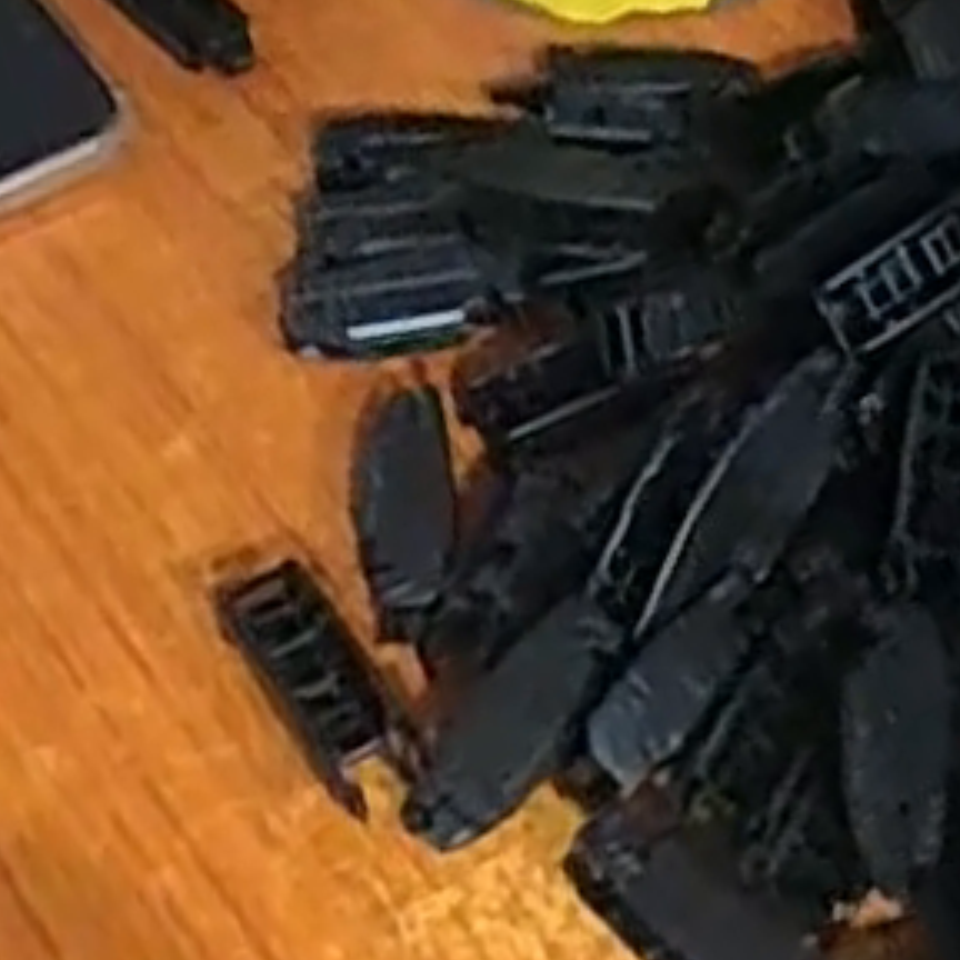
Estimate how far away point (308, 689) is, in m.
0.338
